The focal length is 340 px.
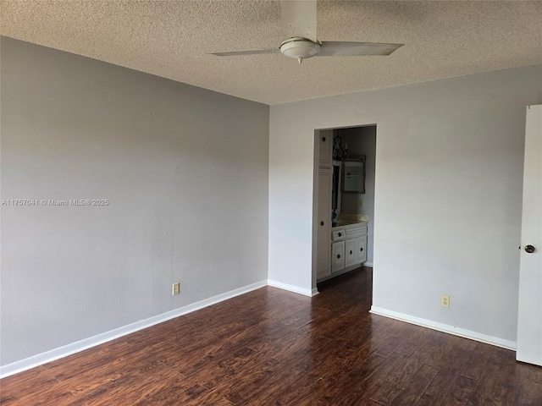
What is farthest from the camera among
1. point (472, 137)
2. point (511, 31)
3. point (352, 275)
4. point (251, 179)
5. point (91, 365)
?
point (352, 275)

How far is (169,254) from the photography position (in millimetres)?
3570

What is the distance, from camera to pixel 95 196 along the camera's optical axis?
298cm

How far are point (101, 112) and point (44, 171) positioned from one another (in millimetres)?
692

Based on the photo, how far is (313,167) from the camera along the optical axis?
4332 mm

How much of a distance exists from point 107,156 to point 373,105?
2796 mm

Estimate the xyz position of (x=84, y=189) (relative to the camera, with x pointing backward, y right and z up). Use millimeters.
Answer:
(-2908, -1599, 112)

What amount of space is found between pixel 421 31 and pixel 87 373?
11.3ft

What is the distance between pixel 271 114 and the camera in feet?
15.5

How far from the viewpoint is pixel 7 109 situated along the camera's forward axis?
2477 millimetres

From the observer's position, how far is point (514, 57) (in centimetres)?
272

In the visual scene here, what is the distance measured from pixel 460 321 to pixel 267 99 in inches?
129

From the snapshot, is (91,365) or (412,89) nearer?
(91,365)

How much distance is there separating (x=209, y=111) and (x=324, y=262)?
8.71ft

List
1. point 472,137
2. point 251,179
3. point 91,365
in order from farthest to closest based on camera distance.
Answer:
point 251,179
point 472,137
point 91,365

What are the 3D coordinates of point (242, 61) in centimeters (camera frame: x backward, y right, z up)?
(-288, -24, 121)

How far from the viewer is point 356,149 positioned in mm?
6047

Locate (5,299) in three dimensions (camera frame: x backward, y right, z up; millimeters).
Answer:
(-2523, -1973, -721)

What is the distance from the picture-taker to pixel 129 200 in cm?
322

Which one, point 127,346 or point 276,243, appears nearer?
point 127,346

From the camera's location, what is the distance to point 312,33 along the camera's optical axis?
5.85ft

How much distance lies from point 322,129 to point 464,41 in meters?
2.06

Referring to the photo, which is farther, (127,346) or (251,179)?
(251,179)
